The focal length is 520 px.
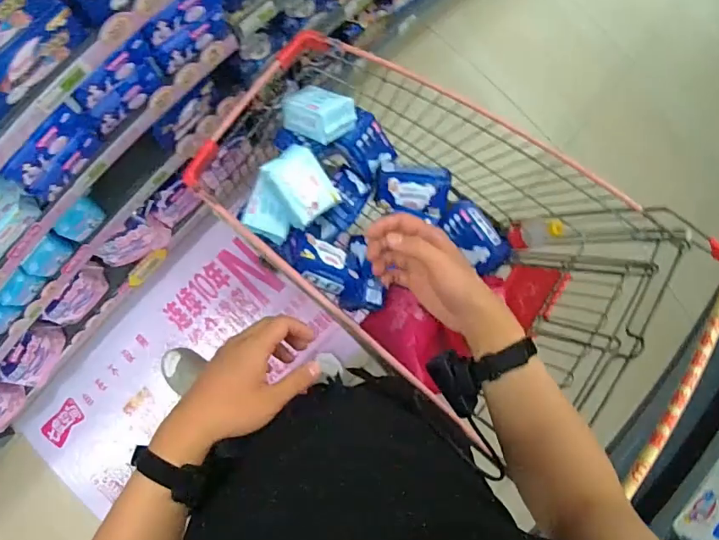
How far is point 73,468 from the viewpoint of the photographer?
1.313 metres

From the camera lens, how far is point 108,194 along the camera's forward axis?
3.159 ft

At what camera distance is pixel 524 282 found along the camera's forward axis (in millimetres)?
933

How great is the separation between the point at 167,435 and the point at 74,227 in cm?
68.9

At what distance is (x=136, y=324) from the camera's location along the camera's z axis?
1.349 meters

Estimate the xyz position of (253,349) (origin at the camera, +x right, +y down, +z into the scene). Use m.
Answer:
(-0.093, 0.071, 0.451)

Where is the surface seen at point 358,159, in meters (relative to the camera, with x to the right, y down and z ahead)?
(0.002, -0.210, 0.982)

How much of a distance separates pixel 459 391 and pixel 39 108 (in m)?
0.628

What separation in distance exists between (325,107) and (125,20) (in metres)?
0.394

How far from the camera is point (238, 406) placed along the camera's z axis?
1.399 feet

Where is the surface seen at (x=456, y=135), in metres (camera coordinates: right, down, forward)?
(0.174, -0.234, 0.879)

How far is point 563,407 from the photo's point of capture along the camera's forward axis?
0.443m

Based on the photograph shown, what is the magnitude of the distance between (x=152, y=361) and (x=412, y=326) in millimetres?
835

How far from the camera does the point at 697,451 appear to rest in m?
1.188

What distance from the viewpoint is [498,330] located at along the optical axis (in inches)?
19.54

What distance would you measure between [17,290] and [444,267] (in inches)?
33.42

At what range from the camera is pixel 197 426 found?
16.18 inches
